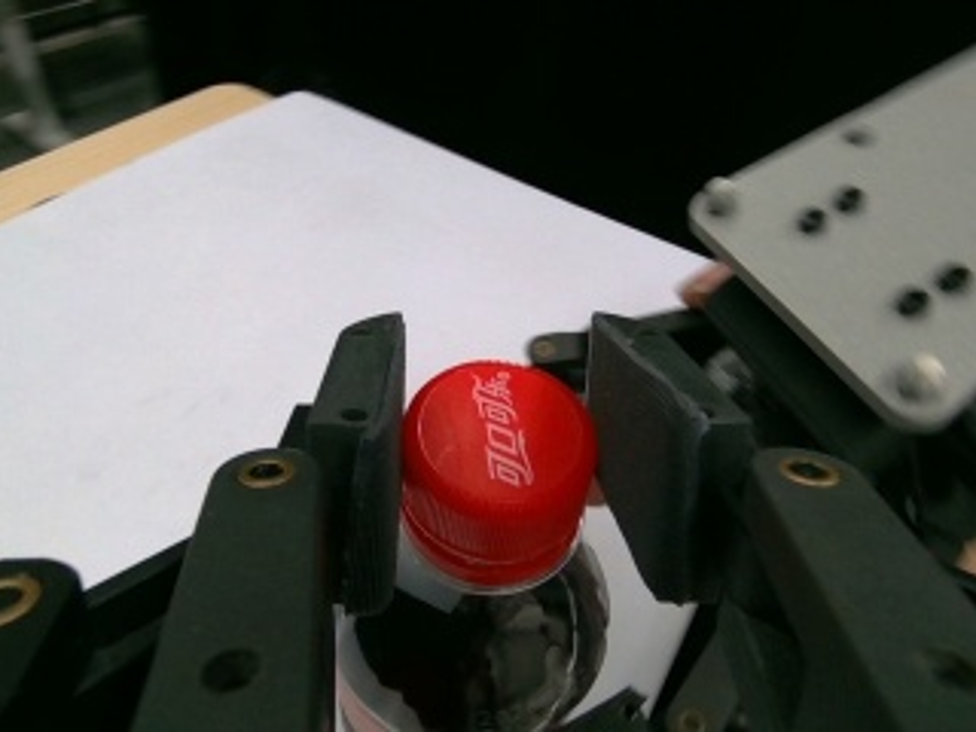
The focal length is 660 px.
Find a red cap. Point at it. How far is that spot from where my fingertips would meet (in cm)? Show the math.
Where the fingertips would meet: pixel (511, 404), depth ≈ 11.2 cm
Red cap: pixel (498, 465), depth ≈ 9.5 cm
Forward = object depth - fingertip depth = 9.5 - 11.2 = -1.7 cm
Right of the fingertips ≈ -0.4 cm
Down from the fingertips ≈ 0.8 cm
Straight-line distance = sqrt(forward^2 + right^2 + down^2) = sqrt((-1.7)^2 + (-0.4)^2 + 0.8^2) = 1.9 cm
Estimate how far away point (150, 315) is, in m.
0.406
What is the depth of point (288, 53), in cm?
130.7
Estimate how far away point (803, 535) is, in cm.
6.3
